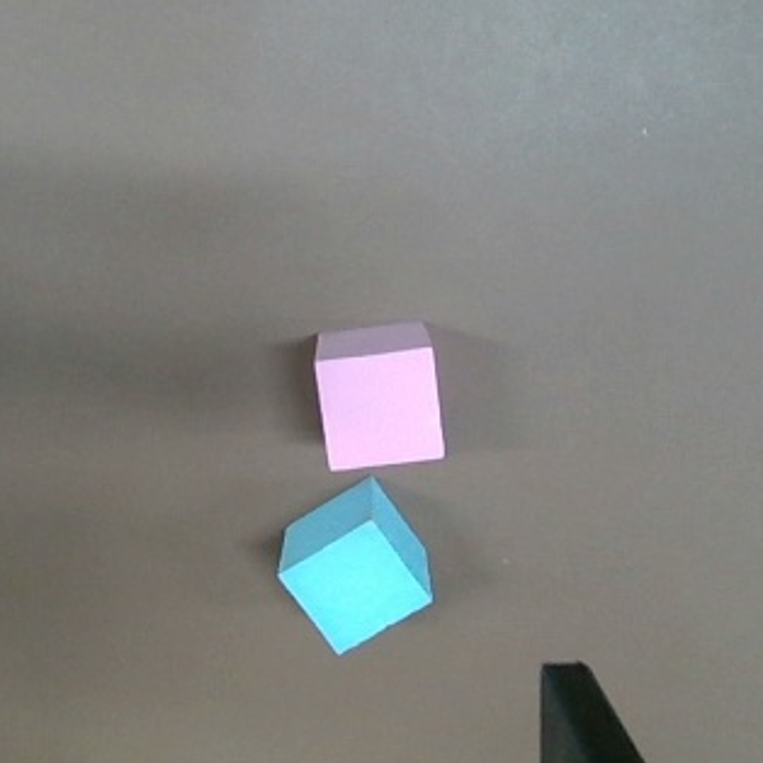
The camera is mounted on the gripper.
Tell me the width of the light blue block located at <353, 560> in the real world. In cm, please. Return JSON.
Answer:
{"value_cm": 7}
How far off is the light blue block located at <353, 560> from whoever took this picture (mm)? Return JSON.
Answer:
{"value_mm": 501}
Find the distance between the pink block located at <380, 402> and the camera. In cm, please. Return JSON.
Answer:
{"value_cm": 47}
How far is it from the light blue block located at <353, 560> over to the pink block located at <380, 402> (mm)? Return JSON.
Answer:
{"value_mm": 91}
